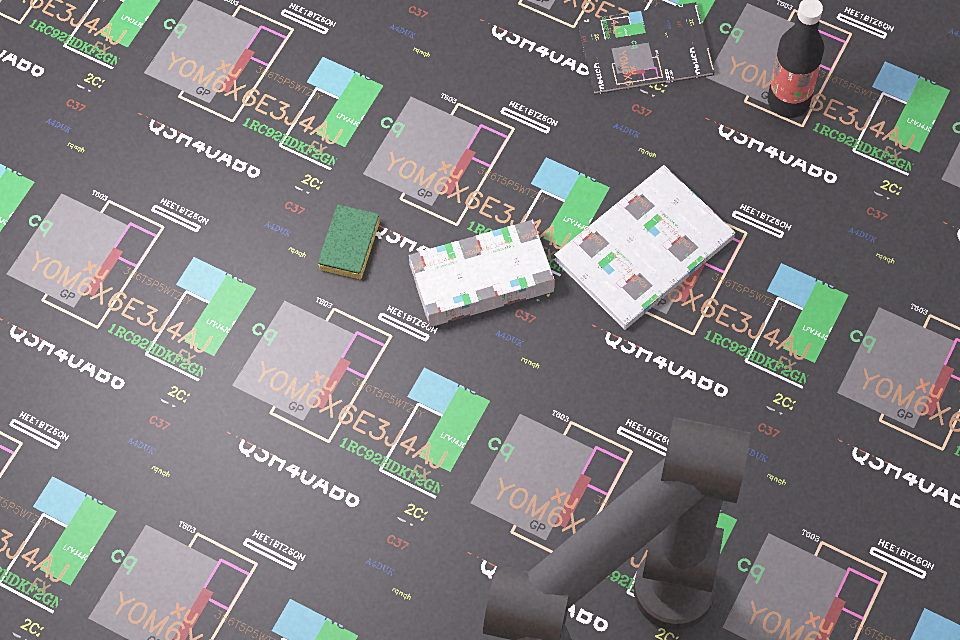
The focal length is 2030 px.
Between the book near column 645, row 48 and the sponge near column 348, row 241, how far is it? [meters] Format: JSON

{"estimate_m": 0.51}

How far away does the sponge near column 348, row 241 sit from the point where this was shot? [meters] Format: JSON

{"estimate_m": 2.71}

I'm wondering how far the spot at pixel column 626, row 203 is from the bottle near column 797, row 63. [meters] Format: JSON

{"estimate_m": 0.29}

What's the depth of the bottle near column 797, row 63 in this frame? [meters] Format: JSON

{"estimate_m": 2.68}

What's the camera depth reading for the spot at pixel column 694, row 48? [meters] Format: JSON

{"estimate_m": 2.84}

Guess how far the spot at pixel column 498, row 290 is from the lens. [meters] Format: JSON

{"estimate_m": 2.66}

